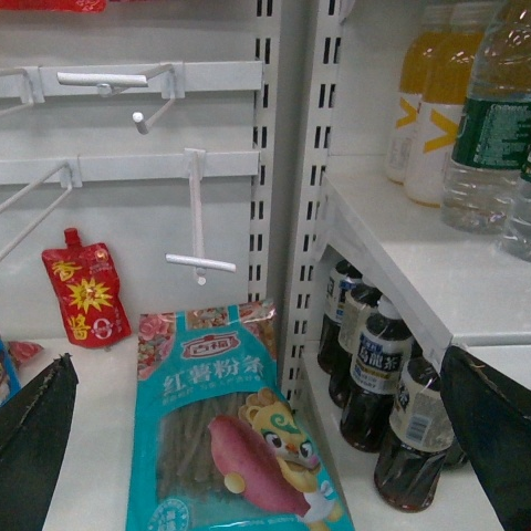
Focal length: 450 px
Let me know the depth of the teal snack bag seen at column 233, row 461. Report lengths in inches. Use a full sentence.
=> Seen from the camera, the teal snack bag seen at column 233, row 461 lies at a depth of 16.5 in.
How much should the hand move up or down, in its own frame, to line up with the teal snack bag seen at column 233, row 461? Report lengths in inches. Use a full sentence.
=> The TCP, moving up or down in the gripper frame to center on the teal snack bag seen at column 233, row 461, needs to go 11.7 in down.
